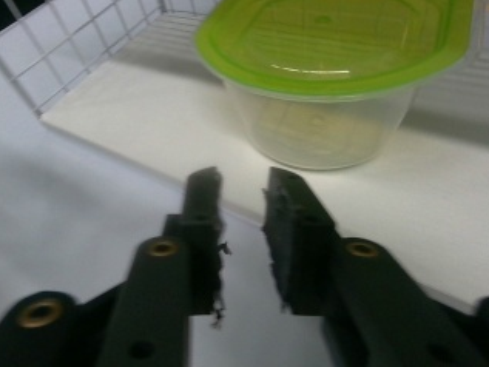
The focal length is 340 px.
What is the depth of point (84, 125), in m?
0.226
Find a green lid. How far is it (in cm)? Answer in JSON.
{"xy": [296, 47], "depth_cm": 13.4}
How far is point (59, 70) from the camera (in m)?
0.305
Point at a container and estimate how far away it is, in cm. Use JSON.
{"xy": [321, 60], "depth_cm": 12.5}
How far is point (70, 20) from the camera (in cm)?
36.9
